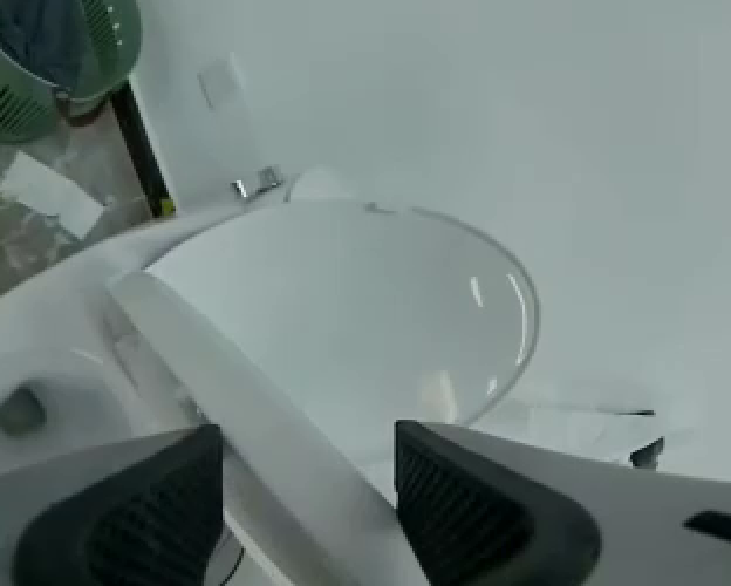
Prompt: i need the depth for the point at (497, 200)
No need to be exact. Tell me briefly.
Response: Depth: 61 centimetres.

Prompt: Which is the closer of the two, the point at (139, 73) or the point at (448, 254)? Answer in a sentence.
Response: The nearer one is the point at (448, 254).

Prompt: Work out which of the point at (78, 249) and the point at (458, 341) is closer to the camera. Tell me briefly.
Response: Should be the point at (458, 341).

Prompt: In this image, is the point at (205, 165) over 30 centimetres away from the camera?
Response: Yes.

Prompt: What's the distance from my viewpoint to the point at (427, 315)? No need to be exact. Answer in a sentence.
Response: It's 37 centimetres away.

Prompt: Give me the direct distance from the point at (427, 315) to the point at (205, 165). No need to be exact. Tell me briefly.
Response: Just about 66 centimetres.

